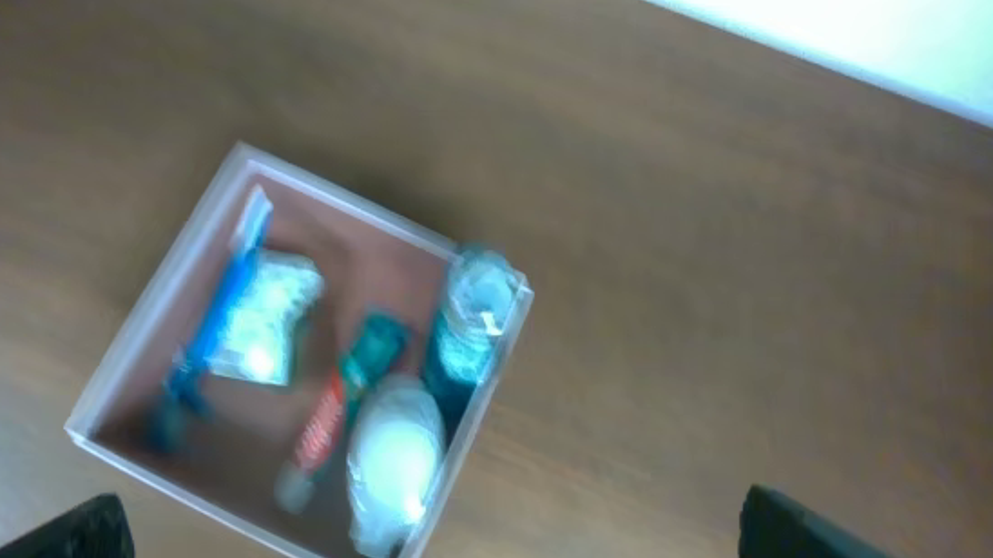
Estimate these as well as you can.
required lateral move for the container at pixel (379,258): left
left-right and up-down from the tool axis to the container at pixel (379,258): left by 26 millimeters; down by 67 millimeters
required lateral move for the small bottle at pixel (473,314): right
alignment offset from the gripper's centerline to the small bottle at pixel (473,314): right by 25 millimeters; down by 35 millimeters
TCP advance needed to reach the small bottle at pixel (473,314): 159 millimeters
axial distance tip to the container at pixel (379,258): 326 millimeters
